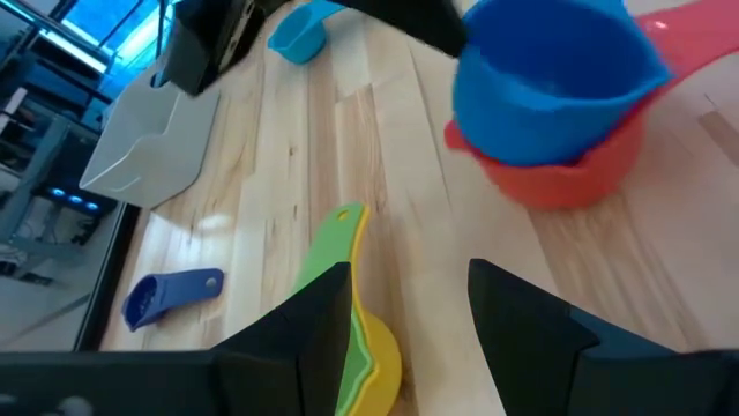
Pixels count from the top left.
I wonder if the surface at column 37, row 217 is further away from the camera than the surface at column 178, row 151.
yes
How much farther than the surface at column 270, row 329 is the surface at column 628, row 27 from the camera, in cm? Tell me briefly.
Roughly 8.3 centimeters farther from the camera.
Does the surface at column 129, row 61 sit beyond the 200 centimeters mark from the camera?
yes
